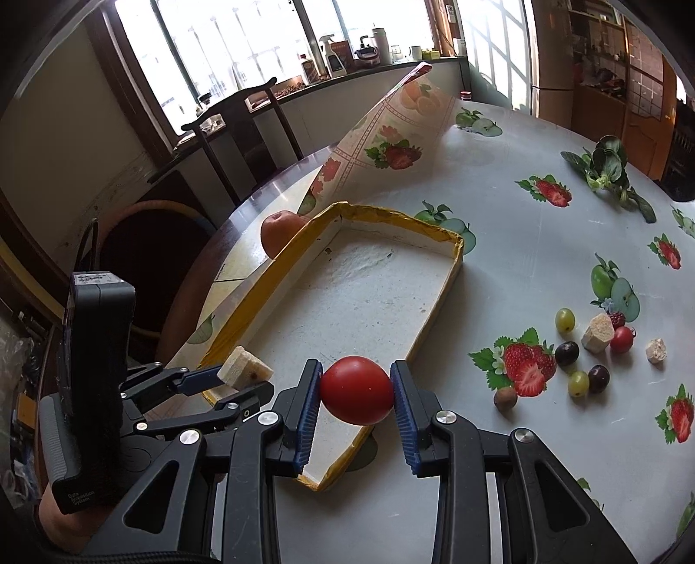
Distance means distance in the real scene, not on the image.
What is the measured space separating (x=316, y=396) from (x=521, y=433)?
0.254 feet

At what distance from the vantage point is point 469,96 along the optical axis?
45.2 cm

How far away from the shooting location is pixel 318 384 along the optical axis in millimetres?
111

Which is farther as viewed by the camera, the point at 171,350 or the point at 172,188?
the point at 172,188

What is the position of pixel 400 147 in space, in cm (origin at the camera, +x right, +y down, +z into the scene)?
(7.9, -26.2, 40.6)

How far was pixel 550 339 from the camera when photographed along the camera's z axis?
0.224m

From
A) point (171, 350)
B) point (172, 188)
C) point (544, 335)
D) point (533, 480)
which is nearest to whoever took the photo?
point (533, 480)

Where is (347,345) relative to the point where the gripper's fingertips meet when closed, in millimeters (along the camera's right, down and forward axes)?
(-9, 13, 151)

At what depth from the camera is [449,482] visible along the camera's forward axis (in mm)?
51

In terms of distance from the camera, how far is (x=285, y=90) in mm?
988

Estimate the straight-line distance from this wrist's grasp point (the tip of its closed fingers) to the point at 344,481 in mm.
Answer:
145

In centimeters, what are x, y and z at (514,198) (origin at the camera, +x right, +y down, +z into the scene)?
(22.3, -14.1, 30.8)

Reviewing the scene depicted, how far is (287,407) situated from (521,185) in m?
0.406

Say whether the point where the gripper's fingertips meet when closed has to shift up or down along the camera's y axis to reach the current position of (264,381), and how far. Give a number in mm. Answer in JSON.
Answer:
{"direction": "down", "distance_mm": 28}

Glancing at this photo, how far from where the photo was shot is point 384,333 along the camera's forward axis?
27.8 cm

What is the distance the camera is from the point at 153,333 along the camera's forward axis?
4.328 ft

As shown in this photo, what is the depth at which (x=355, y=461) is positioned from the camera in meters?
0.209

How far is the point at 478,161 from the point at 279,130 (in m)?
1.042

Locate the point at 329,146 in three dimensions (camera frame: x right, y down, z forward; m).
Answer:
(-0.074, -0.449, 0.698)

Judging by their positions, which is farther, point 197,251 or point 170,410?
point 197,251

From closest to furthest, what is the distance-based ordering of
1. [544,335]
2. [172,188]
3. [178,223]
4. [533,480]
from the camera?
[533,480] < [544,335] < [172,188] < [178,223]

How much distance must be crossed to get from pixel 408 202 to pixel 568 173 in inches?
11.49

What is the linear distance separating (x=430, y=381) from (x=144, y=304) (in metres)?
1.597

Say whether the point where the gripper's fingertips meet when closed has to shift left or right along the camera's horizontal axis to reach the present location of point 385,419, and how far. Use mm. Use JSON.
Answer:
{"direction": "right", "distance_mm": 27}

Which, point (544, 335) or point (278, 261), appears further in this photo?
point (278, 261)

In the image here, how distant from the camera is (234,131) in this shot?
0.916 meters

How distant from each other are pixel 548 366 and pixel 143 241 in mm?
1515
